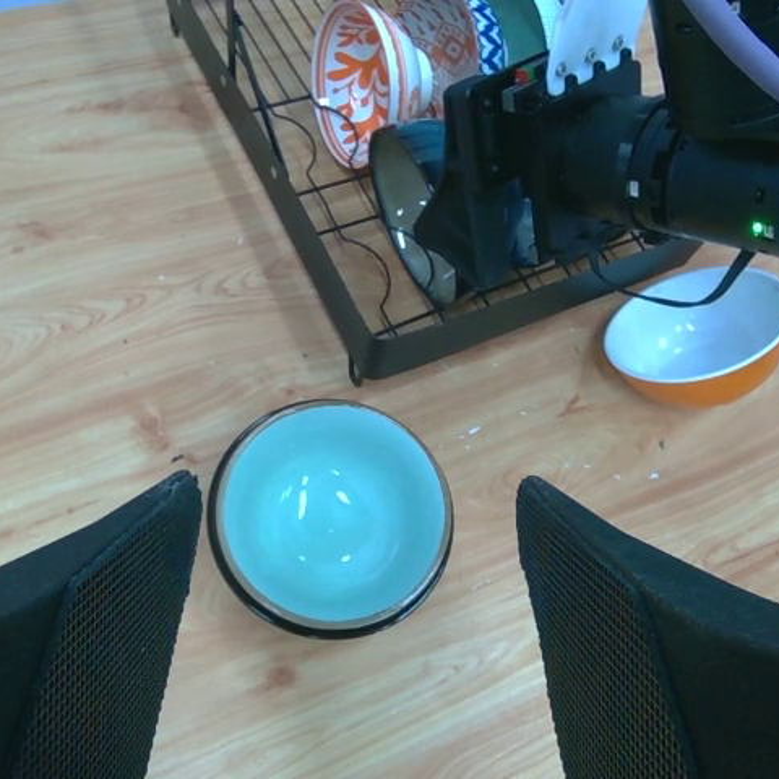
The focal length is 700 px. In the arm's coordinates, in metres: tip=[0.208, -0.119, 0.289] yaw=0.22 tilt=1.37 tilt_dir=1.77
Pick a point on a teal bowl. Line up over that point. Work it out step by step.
Teal bowl: pixel (330, 502)
Spot straight below the gripper: (308, 661)
Offset right in the picture ~ 0.007 m
Offset up in the picture ~ 0.081 m
Picture right, in the arm's axes = (cos(yaw), sin(yaw)) = (cos(0.22), sin(0.22)) = (0.976, 0.218)
Picture up, in the arm's axes = (-sin(yaw), cos(yaw)) = (-0.218, 0.976)
Move = offset right * picture right + offset up * picture up = 0.007 * (0.976, 0.218) + 0.081 * (-0.218, 0.976) = (-0.011, 0.081) m
New position = tip + move = (0.208, -0.119) + (-0.011, 0.081) = (0.197, -0.038) m
Length of the move = sqrt((-0.011)**2 + 0.081**2) = 0.082 m
Lined up to begin with (within 0.02 m)? 0.082 >= 0.02, so no
